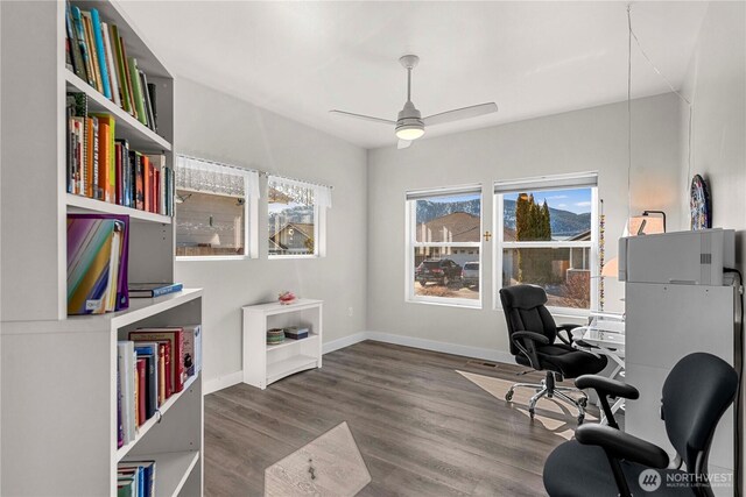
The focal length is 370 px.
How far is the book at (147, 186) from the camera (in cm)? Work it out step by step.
Endpoints: (147, 156), (147, 211)
Physical span ≈ 21.4 cm
Span in the image = 211 - 156 = 55 px
Depth = focal length * physical span / span in the image = 370 * 21.4 / 55 = 144.0 cm
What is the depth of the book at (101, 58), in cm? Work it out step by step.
Endpoints: (94, 9), (107, 97)
Physical span ≈ 27.6 cm
Span in the image = sqrt((107 - 94)^2 + (97 - 9)^2) = 89 px
Depth = focal length * physical span / span in the image = 370 * 27.6 / 89 = 114.7 cm
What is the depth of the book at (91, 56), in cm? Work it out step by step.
Endpoints: (86, 11), (97, 91)
Physical span ≈ 24.3 cm
Span in the image = sqrt((97 - 86)^2 + (91 - 11)^2) = 81 px
Depth = focal length * physical span / span in the image = 370 * 24.3 / 81 = 111.0 cm
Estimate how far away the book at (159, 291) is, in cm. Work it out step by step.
Endpoints: (128, 291), (182, 289)
Physical span ≈ 20.9 cm
Span in the image = sqrt((182 - 128)^2 + (291 - 289)^2) = 54 px
Depth = focal length * physical span / span in the image = 370 * 20.9 / 54 = 143.2 cm
